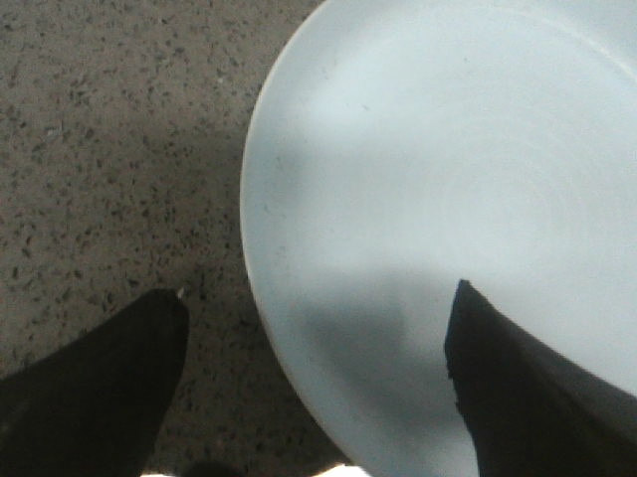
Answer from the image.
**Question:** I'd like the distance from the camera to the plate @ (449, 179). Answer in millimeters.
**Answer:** 175 mm

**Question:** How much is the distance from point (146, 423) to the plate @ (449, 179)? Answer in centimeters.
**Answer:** 12.5 cm

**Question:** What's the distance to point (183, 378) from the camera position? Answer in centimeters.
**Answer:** 14.6 cm

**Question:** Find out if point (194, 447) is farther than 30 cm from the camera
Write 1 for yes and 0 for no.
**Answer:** 0

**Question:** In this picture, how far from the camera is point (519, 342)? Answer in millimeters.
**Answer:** 89 mm

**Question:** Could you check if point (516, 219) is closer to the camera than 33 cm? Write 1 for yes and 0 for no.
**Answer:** 1

